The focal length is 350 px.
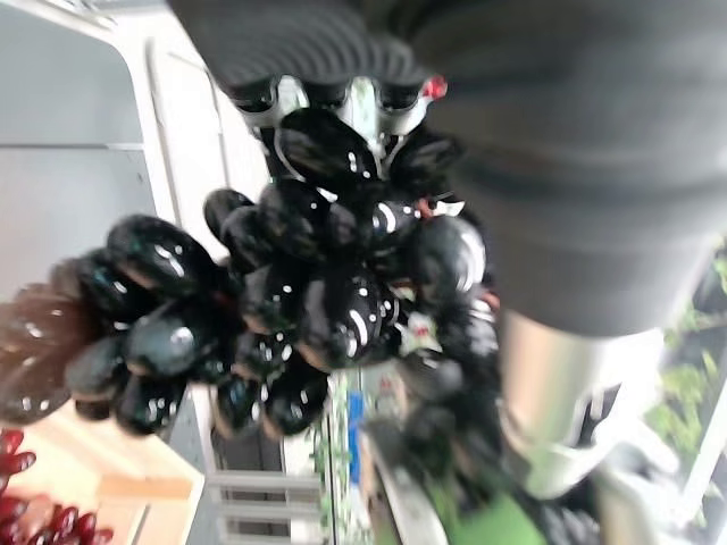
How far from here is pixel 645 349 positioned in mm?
62

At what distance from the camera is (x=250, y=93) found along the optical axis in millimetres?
96

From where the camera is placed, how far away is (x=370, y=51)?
2.71 inches

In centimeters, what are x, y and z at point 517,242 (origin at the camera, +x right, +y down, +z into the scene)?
(2.4, -0.8, 6.0)

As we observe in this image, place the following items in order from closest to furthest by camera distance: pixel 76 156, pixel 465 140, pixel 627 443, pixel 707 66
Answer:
pixel 707 66, pixel 465 140, pixel 627 443, pixel 76 156

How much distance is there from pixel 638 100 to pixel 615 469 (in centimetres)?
12.8

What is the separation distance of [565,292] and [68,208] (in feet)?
2.008

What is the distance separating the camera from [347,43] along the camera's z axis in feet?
0.220

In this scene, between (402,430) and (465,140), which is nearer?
(465,140)

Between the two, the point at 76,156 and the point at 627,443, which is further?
the point at 76,156

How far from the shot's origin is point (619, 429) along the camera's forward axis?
71 mm

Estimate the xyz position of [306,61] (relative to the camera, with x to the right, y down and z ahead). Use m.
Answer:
(-0.013, -0.047, 0.075)

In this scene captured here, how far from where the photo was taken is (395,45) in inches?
2.56

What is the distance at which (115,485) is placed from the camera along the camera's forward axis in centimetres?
47.3

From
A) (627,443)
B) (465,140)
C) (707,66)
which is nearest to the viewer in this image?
(707,66)

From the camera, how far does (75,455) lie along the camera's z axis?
0.426m

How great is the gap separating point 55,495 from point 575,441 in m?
0.564

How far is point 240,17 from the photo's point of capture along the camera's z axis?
0.063 meters

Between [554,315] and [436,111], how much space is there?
0.132ft

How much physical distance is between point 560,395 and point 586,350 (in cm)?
1.2

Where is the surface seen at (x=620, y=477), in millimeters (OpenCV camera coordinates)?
(85, 64, 122)

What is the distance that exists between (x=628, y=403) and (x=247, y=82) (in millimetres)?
108

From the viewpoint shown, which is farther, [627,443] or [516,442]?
[627,443]
